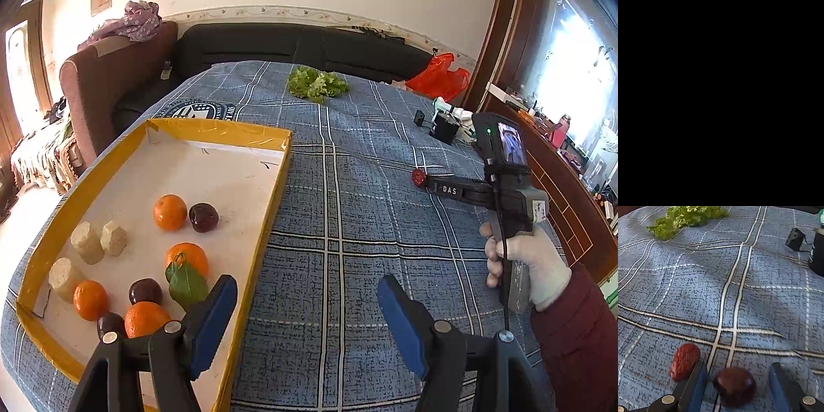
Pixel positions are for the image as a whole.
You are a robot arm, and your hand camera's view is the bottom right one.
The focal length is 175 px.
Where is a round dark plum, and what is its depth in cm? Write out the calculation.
Location: (735, 386)
Opposite edges: (718, 393), (754, 378)
Size in the image = √((754 − 718)² + (393 − 378)²) = 39 px
Actual size ≈ 2.5 cm
Distance = focal length × actual size / size in the image = 175 × 2.5 / 39 = 11.2 cm
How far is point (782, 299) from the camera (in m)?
0.170
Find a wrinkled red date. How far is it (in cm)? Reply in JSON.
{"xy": [684, 361], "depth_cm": 11.4}
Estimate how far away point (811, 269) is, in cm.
21.3
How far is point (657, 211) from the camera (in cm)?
39.7
